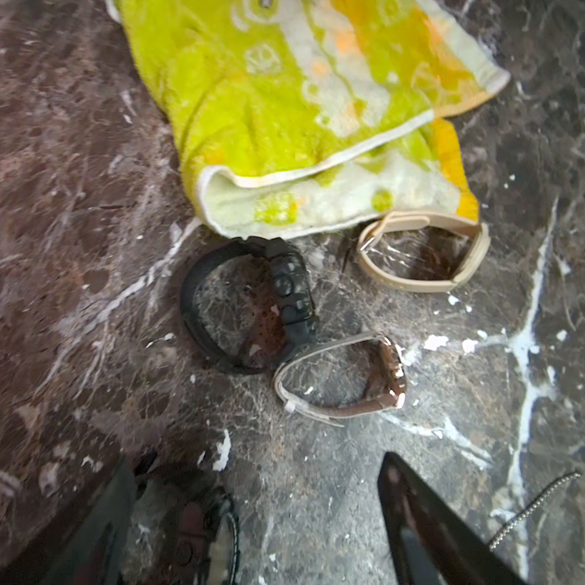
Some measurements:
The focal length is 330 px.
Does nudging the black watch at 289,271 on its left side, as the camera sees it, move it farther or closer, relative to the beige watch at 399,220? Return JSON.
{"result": "closer"}

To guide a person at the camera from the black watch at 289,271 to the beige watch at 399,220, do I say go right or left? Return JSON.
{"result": "right"}

